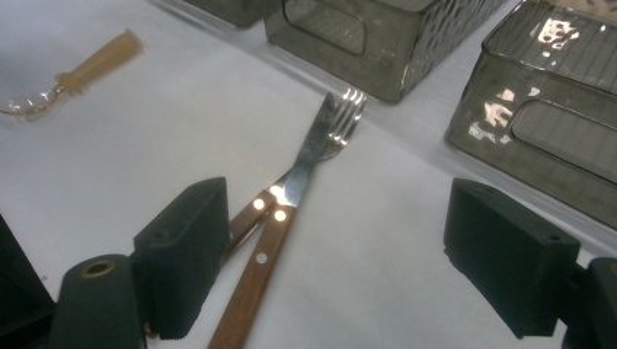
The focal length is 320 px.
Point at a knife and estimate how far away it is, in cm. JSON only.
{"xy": [232, 330], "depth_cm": 15.2}
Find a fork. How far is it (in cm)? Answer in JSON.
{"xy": [245, 223], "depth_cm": 18.6}
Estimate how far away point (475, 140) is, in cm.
21.1
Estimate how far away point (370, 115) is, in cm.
25.1
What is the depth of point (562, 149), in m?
0.221
